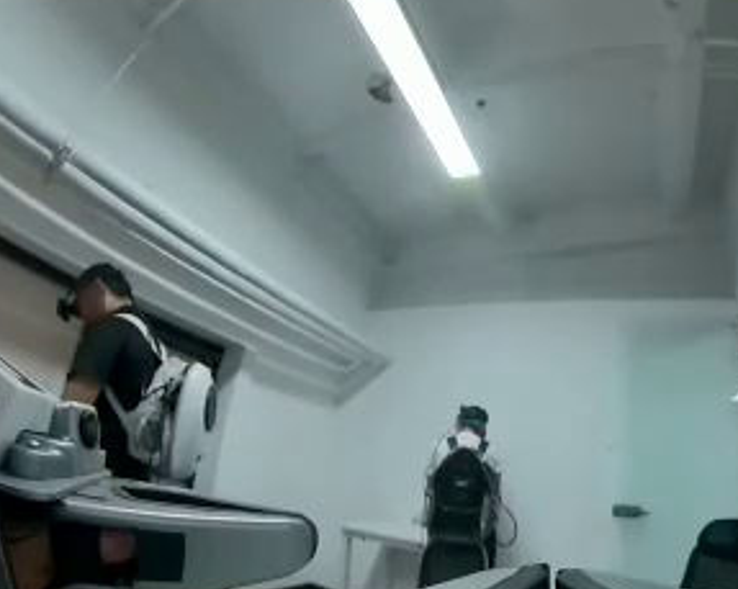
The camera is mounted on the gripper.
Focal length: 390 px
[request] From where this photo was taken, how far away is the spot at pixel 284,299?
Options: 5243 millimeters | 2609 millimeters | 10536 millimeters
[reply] 2609 millimeters
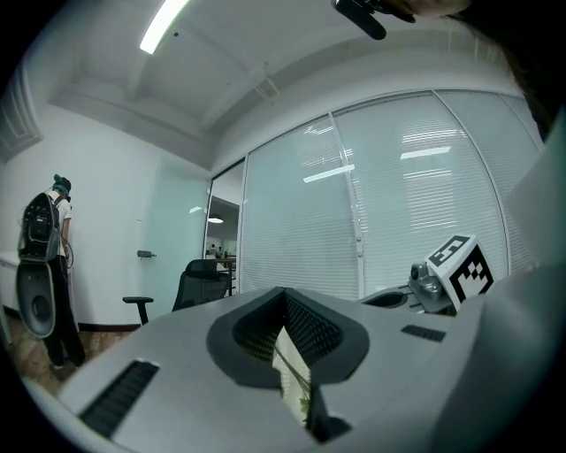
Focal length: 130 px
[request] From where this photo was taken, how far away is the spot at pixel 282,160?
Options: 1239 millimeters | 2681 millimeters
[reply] 1239 millimeters
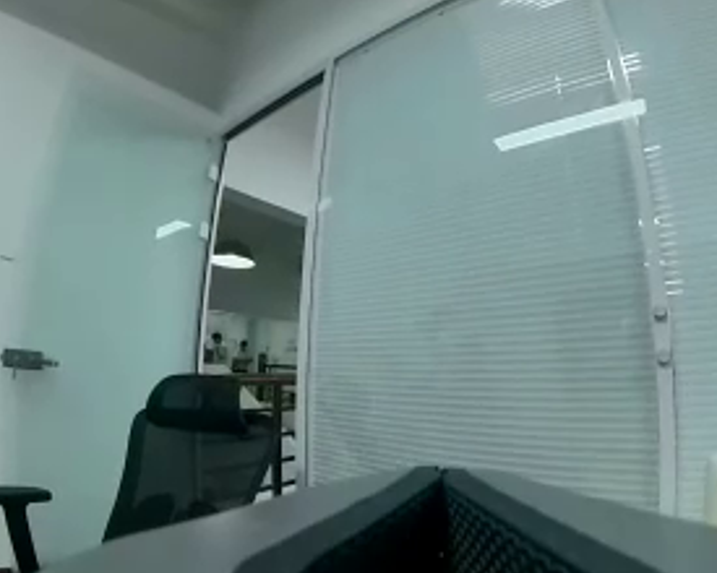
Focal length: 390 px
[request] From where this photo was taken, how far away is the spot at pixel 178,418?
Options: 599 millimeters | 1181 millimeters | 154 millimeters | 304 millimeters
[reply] 1181 millimeters
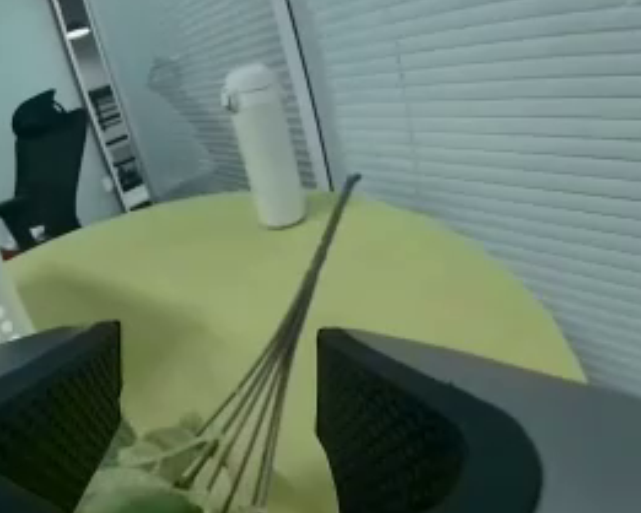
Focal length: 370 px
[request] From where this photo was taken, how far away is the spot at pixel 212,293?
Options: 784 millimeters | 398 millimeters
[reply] 398 millimeters
